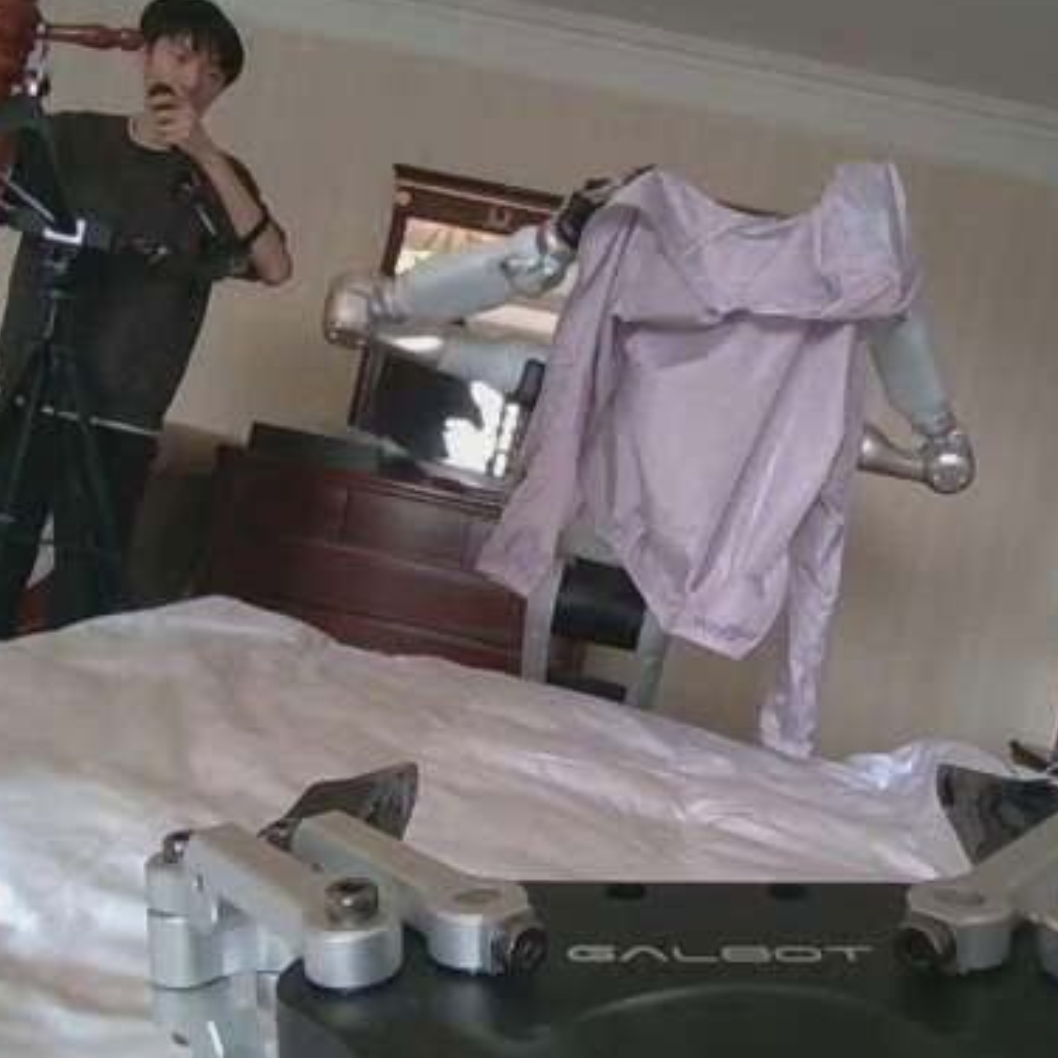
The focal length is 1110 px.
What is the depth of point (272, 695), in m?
1.238
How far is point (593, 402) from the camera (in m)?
1.522
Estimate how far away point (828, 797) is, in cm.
141.4
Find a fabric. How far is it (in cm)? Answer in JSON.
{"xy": [692, 433], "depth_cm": 148.4}
